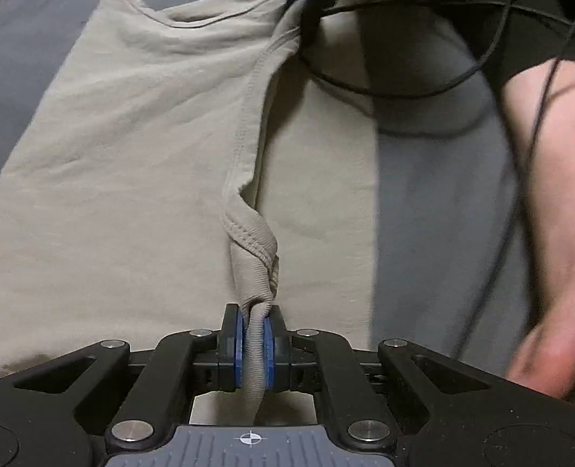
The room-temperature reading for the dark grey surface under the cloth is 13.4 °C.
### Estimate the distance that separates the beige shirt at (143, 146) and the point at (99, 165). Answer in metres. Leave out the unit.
0.032

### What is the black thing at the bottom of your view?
Your gripper.

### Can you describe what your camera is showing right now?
Black gripper fingers are pinching a fold of beige fabric that lies over a dark grey surface, with a blurry dark cable and part of someone's bare skin on the right.

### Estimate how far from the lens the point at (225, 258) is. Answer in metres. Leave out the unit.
0.200

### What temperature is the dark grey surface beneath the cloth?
The dark grey surface is at 13.4 °C.

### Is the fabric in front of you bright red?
No, it's beige.

